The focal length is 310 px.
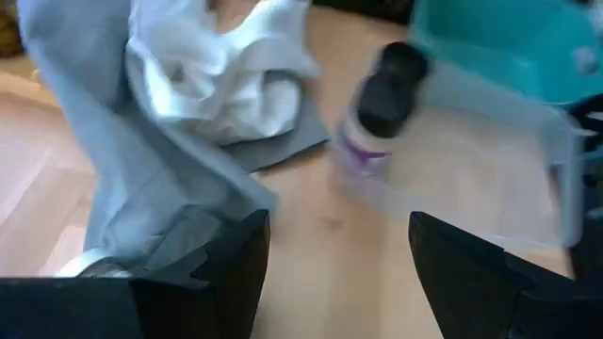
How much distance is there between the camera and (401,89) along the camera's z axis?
0.22 m

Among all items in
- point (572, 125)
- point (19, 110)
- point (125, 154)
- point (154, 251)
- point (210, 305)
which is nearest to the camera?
point (210, 305)

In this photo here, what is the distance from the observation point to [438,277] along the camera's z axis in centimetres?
8.4

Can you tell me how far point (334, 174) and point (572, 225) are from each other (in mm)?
249

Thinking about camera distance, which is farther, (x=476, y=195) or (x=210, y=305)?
(x=476, y=195)

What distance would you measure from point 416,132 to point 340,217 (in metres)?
0.14

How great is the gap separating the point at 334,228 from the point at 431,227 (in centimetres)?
20.3

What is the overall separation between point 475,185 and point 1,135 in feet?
1.57

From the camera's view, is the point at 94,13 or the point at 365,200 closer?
the point at 94,13

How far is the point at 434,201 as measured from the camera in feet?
1.02

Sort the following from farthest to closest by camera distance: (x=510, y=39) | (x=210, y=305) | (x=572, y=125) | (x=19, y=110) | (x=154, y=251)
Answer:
(x=510, y=39)
(x=19, y=110)
(x=572, y=125)
(x=154, y=251)
(x=210, y=305)

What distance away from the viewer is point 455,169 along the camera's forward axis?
33.1 centimetres

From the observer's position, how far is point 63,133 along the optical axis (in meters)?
0.30

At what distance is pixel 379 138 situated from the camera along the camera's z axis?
227mm

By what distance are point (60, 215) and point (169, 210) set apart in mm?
123

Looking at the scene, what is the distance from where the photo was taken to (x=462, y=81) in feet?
1.02

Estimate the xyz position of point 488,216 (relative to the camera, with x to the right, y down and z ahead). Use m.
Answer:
(0.189, 0.045, 0.311)

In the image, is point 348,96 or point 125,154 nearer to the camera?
point 125,154

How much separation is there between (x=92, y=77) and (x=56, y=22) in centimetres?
3.9

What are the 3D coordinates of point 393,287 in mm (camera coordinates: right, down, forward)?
(79, 102, 270)

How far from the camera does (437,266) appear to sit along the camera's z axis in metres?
0.08

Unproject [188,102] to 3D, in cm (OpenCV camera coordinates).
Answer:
(-7.6, -4.6, 20.0)

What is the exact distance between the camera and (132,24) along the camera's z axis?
0.620 ft
